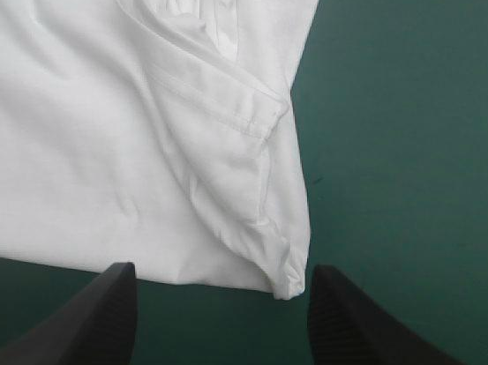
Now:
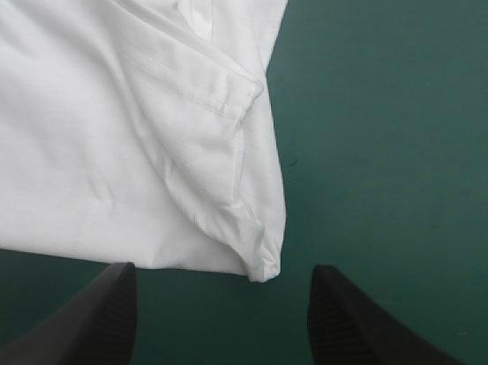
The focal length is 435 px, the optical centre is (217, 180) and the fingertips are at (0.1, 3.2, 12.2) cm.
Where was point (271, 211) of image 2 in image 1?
[296, 228]
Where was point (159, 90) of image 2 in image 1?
[186, 110]
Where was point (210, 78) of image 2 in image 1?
[236, 98]
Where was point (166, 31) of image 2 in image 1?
[193, 53]
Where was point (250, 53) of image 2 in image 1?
[275, 73]
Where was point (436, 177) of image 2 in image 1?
[463, 194]
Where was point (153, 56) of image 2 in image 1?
[180, 77]
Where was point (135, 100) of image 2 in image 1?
[162, 119]
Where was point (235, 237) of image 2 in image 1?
[260, 254]
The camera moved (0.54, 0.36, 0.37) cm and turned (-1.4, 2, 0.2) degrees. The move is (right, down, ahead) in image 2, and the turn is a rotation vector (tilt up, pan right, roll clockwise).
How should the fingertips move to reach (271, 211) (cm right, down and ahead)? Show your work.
In image 1: (296, 228)
Lens distortion: small
Without the rotation = (296, 228) rotated by (1.4, -2, -0.2) degrees = (280, 217)
Shift in x = 280 - 271 = 9 px, too small to triangulate
Depth ~ 24.6 cm
Right of the camera = (x - centre x) * depth / focal length = (271 - 217) * 24.6 / 435 = 3.1 cm
Down from the camera = (y - centre y) * depth / focal length = (211 - 180) * 24.6 / 435 = 1.8 cm
From the fingertips = (right, down, depth) - fingertips = (3.1, 1.8, 24.6) - (0.1, 3.2, 12.2) = (3.0, -1.4, 12.4) cm
Between the fingers? no
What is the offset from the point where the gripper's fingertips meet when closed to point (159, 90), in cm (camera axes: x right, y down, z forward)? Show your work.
In image 1: (186, 110)
Lens distortion: small
Without the rotation = (186, 110) rotated by (1.4, -2, -0.2) degrees = (170, 99)
Shift in x = 170 - 159 = 11 px
Pixels from centre = 170 - 217 = -47 px
Depth = (focal length * move right - pixels from centre * move ahead) / shift = (435 * 0.54 - (-47) * 0.37) / 11 = (234.9 - (-17.39)) / 11 = 252.29 / 11 = 22.9 cm
Right of the camera = (x - centre x) * depth / focal length = (159 - 217) * 22.9 / 435 = -3.1 cm
Down from the camera = (y - centre y) * depth / focal length = (90 - 180) * 22.9 / 435 = -4.7 cm
From the fingertips = (right, down, depth) - fingertips = (-3.1, -4.7, 22.9) - (0.1, 3.2, 12.2) = (-3.2, -7.9, 10.7) cm
Between the fingers? no
